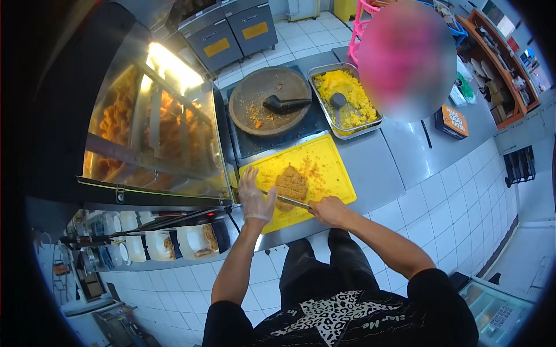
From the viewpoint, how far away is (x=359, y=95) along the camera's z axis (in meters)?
0.59

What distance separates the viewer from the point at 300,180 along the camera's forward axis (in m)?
0.57

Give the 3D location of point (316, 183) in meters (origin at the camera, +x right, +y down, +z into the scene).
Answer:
(0.063, 0.036, 0.582)

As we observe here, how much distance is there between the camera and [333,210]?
18.20 inches

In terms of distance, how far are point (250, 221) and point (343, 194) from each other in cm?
30.3

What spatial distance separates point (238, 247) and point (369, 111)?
24.33 inches

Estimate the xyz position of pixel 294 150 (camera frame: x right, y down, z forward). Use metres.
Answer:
(-0.012, -0.073, 0.607)

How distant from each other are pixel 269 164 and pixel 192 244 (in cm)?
43.4

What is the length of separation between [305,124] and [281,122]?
0.10 meters

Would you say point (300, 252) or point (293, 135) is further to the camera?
point (300, 252)

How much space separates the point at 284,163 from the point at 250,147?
14.9 cm

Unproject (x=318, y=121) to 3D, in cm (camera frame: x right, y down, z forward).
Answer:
(7.5, -18.2, 61.5)

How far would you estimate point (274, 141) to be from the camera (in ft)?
2.06

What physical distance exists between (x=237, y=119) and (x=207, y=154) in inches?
7.32

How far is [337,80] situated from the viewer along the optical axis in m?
0.58

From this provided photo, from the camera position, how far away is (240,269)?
38.0 cm

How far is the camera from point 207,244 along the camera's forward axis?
57.5 centimetres

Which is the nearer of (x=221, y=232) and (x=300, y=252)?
(x=221, y=232)

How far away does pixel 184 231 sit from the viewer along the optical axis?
0.56m

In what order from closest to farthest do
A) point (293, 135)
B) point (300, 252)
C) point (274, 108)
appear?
point (274, 108), point (293, 135), point (300, 252)

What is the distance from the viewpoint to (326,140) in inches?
24.03

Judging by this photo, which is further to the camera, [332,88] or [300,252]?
[300,252]

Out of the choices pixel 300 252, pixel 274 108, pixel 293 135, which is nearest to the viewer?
pixel 274 108
